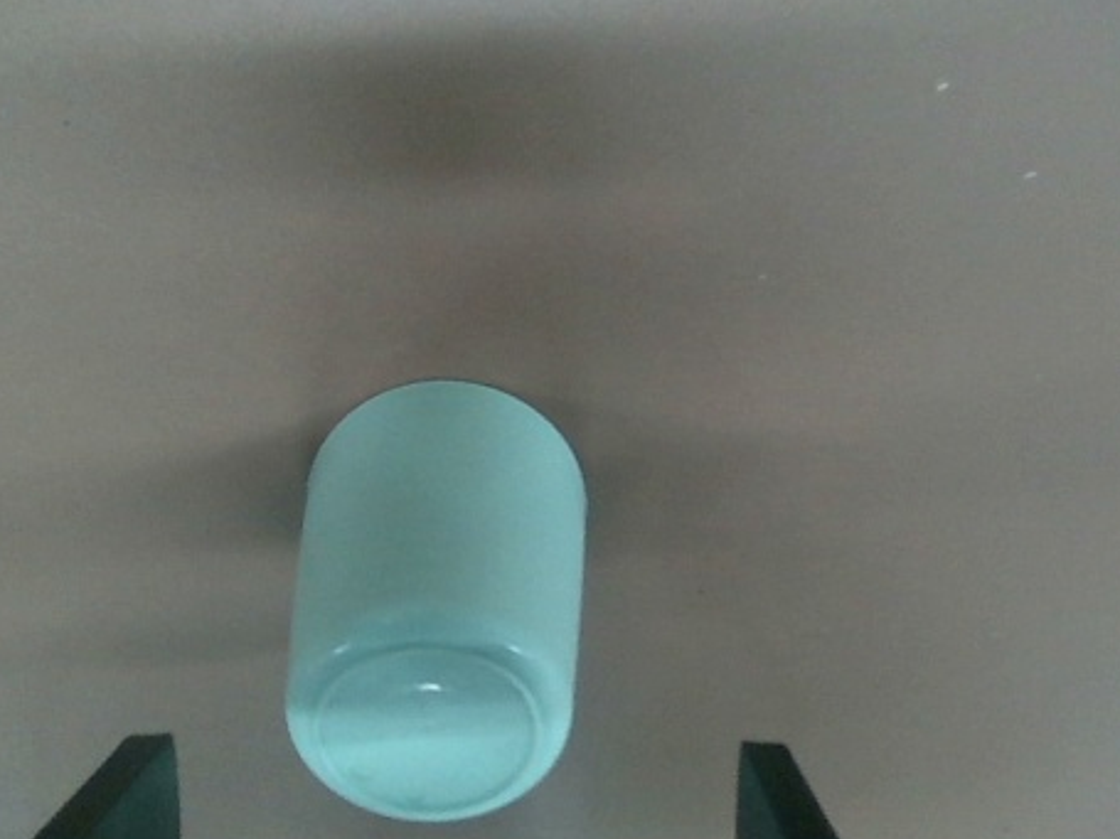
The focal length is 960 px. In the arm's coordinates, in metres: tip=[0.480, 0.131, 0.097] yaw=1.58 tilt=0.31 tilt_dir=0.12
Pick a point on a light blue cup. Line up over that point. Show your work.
Light blue cup: pixel (434, 640)
Where the gripper would land: (468, 684)
Error right in the picture ≈ -0.007 m
Error up in the picture ≈ 0.010 m
Picture right, in the arm's axes = (cos(yaw), sin(yaw)) = (cos(1.58), sin(1.58)) = (-0.009, 1.000)
Picture up, in the arm's axes = (-sin(yaw), cos(yaw)) = (-1.000, -0.009)
Move = error right * picture right + error up * picture up = -0.007 * (-0.009, 1.000) + 0.010 * (-1.000, -0.009) = (-0.010, -0.007) m
Target = tip + move = (0.480, 0.131) + (-0.010, -0.007) = (0.470, 0.124) m
Distance to move = sqrt((-0.010)^2 + (-0.007)^2) = 0.012 m
Lined up already (within 0.02 m)? 0.012 < 0.02, so yes
